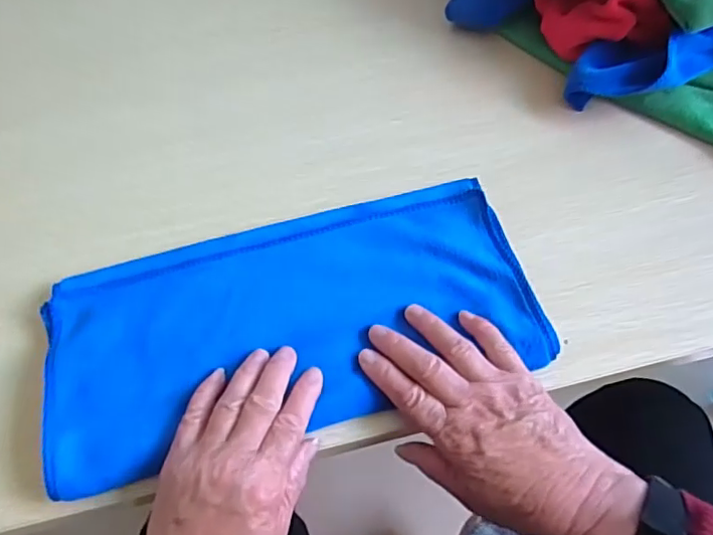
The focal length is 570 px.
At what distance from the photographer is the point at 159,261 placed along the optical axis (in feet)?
1.435

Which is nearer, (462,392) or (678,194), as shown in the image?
(462,392)

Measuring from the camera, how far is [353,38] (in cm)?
61.0

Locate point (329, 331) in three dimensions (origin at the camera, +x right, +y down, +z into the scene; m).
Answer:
(-0.019, 0.044, 0.394)

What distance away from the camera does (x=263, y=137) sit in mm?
556

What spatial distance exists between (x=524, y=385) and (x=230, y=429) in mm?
181

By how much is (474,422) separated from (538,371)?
74 mm

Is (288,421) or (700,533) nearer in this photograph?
(700,533)

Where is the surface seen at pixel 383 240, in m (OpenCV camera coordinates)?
(0.020, -0.020, 0.426)

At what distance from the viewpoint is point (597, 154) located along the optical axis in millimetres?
481

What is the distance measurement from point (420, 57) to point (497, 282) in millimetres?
287

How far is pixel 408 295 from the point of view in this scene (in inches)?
15.88

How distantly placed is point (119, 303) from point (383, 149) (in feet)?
0.854

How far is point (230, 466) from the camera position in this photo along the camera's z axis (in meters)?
0.323

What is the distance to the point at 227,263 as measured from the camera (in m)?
0.430

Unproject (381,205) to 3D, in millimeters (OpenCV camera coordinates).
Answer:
(20, -49, 452)

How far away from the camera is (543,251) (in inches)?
17.23

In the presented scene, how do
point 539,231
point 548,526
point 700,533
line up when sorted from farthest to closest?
point 539,231
point 548,526
point 700,533

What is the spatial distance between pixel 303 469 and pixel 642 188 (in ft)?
1.143

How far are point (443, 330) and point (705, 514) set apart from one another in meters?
0.170

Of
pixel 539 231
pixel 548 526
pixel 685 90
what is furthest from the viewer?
pixel 685 90

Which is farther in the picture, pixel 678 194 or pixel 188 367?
pixel 678 194

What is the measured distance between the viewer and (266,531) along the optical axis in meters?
0.320
